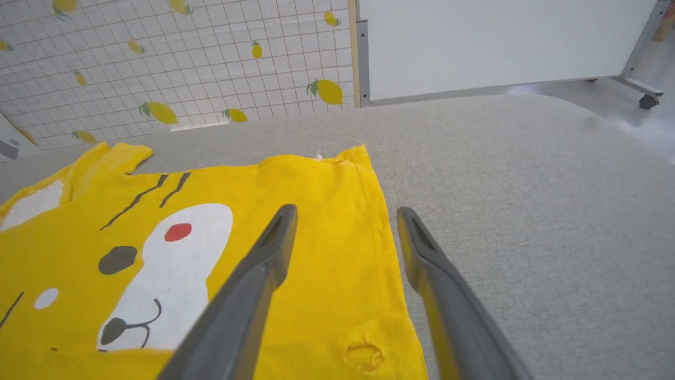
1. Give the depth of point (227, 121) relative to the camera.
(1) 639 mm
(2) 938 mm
2
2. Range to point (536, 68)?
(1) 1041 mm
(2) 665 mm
1
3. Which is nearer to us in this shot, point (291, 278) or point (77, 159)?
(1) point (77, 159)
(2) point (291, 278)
2
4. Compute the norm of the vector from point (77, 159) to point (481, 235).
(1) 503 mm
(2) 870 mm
1
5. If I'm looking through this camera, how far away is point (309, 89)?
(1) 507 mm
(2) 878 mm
2
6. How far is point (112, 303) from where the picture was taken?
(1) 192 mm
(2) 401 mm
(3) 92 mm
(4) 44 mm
1
